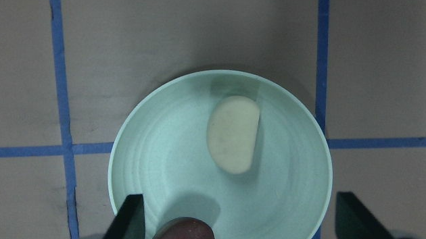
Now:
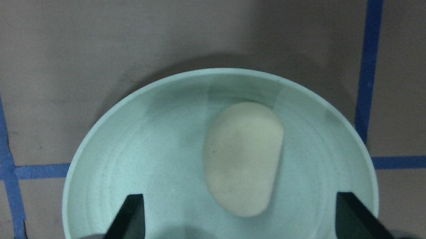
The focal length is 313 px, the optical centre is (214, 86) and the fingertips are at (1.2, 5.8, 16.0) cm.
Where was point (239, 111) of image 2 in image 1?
[230, 100]
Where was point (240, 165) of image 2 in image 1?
[230, 134]
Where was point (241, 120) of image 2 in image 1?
[232, 105]
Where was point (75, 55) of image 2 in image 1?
[120, 64]
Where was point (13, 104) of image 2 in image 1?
[75, 98]
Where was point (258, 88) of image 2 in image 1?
[244, 85]
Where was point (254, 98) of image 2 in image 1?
[242, 94]
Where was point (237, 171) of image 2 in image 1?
[229, 138]
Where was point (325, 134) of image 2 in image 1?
[293, 119]
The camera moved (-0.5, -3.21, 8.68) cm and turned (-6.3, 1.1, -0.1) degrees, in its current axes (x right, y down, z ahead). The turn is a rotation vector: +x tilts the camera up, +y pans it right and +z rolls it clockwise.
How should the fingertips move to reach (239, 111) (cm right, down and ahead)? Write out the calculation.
Match in image 1: (230, 100)
Lens distortion: small
With the camera's turn undone = (230, 100) rotated by (6.3, -1.1, 0.1) degrees = (224, 66)
Shift in y = 66 - 111 = -45 px
Pixels from centre = 66 - 86 = -20 px
Depth = (focal length · move down - pixels from centre · move ahead) / shift = (313 · (-3.21) - (-20) · 8.68) / (-45) = (-1004.73 - (-173.6)) / (-45) = -831.13 / (-45) = 18.5 cm
Right of the camera = (x - centre x) · depth / focal length = (239 - 214) · 18.5 / 313 = 1.5 cm
Down from the camera = (y - centre y) · depth / focal length = (111 - 86) · 18.5 / 313 = 1.5 cm
From the fingertips = (right, down, depth) - fingertips = (1.5, 1.5, 18.5) - (1.2, 5.8, 16.0) = (0.3, -4.3, 2.5) cm
Between the fingers? no
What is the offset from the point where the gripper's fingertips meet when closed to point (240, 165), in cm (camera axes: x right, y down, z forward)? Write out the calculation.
Match in image 1: (230, 134)
Lens distortion: small
With the camera's turn undone = (230, 134) rotated by (6.3, -1.1, 0.1) degrees = (224, 99)
Shift in y = 99 - 165 = -66 px
Pixels from centre = 99 - 86 = 13 px
Depth = (focal length · move down - pixels from centre · move ahead) / shift = (313 · (-3.21) - 13 · 8.68) / (-66) = (-1004.73 - 112.84) / (-66) = -1117.57 / (-66) = 16.9 cm
Right of the camera = (x - centre x) · depth / focal length = (240 - 214) · 16.9 / 313 = 1.4 cm
Down from the camera = (y - centre y) · depth / focal length = (165 - 86) · 16.9 / 313 = 4.3 cm
From the fingertips = (right, down, depth) - fingertips = (1.4, 4.3, 16.9) - (1.2, 5.8, 16.0) = (0.2, -1.5, 0.9) cm
Between the fingers? maybe
